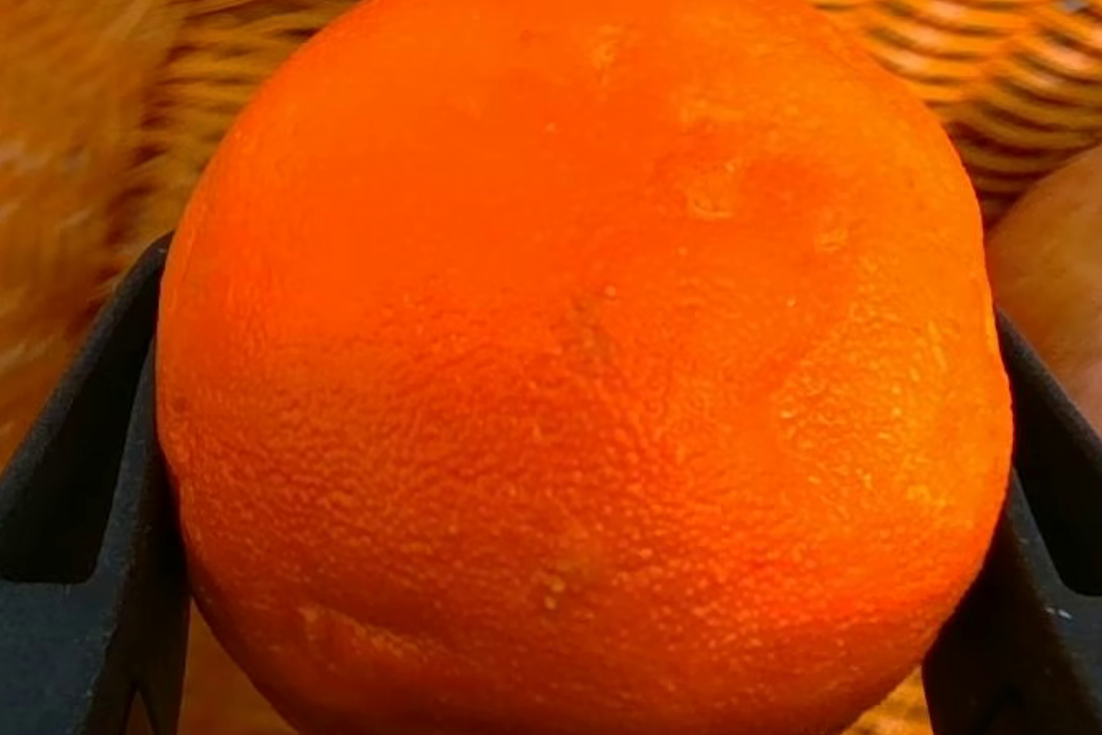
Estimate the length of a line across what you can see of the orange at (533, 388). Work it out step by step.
Real size ≈ 6.5 cm
Edge pixels: (168, 460), (988, 299)
Size in pixels = √((988 - 168)² + (460 - 299)²) = 836 px
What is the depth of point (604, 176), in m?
0.07
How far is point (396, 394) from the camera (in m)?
0.07
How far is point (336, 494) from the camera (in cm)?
7.6
